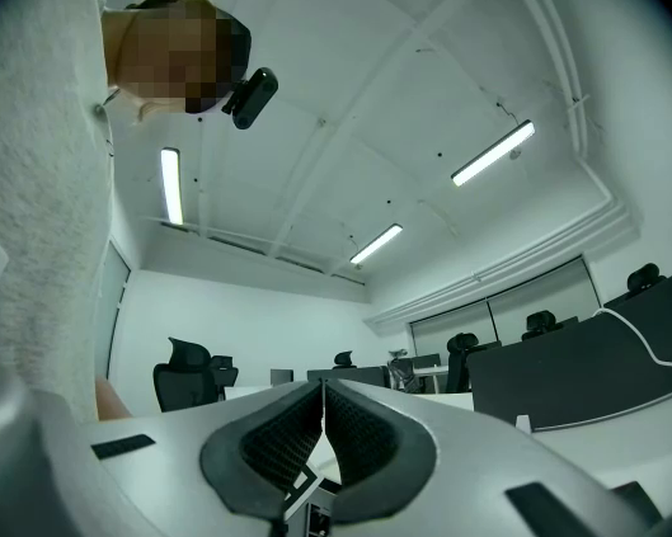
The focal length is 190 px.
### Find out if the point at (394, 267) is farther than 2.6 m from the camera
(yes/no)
yes

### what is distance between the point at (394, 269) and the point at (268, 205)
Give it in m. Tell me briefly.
About 3.04 m apart.

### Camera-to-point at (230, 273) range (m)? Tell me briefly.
The depth is 3.15 m.

